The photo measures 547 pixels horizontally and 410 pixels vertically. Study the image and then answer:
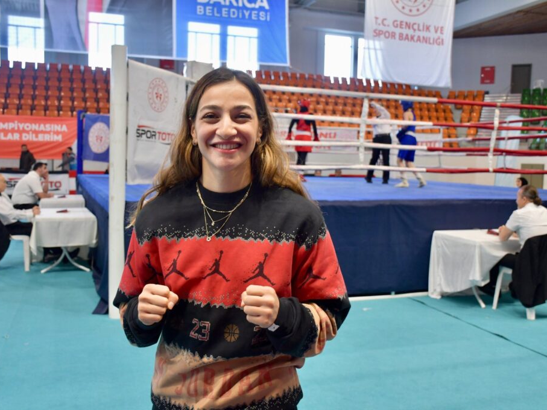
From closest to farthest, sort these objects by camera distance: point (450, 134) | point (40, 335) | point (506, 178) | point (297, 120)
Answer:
1. point (40, 335)
2. point (297, 120)
3. point (506, 178)
4. point (450, 134)

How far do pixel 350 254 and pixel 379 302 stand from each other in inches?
18.9

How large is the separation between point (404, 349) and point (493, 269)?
1.82 m

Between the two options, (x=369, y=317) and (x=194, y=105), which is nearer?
(x=194, y=105)

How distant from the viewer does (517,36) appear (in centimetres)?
1559

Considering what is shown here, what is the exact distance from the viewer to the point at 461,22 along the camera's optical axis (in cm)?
1426

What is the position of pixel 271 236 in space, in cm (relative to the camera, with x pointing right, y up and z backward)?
(0, -6, -99)

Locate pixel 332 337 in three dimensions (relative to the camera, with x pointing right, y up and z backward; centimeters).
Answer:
(12, -28, -102)

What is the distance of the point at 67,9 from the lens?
8.70 m

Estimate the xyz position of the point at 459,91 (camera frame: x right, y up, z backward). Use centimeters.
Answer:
(574, 352, -1525)

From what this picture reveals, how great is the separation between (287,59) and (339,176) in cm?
263

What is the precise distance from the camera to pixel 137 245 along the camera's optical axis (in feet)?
3.42

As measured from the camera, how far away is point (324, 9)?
50.6 ft

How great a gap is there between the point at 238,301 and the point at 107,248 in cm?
318

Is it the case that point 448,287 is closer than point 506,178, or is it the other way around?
point 448,287

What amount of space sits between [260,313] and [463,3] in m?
15.6

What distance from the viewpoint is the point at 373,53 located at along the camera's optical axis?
6858 mm

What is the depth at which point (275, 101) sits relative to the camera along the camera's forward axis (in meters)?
13.4

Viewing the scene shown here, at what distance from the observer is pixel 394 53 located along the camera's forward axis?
22.8ft

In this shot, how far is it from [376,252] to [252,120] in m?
3.40

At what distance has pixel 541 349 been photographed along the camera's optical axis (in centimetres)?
325

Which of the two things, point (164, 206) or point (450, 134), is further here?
point (450, 134)

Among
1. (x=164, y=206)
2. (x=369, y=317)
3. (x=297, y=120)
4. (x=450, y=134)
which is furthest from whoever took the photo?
(x=450, y=134)
